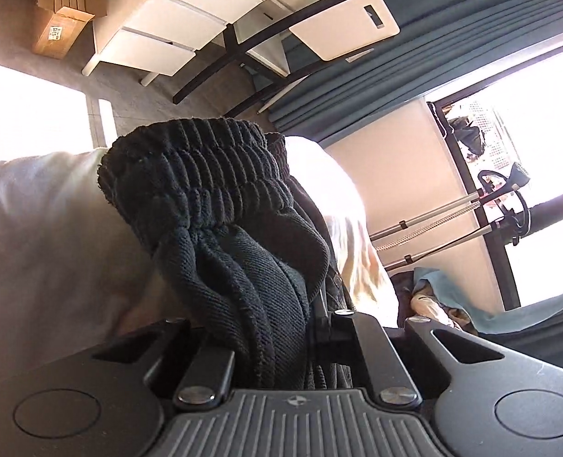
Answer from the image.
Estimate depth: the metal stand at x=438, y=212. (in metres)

approx. 1.44m

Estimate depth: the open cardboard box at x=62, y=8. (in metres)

approx. 0.70m

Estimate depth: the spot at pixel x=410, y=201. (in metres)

approx. 1.70m

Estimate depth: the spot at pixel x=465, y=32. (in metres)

approx. 1.34m

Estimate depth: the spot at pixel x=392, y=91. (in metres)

approx. 1.59m

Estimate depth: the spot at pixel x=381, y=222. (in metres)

approx. 1.80m

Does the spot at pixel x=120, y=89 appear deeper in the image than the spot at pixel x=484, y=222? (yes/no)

no

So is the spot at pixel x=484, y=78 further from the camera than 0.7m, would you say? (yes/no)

yes

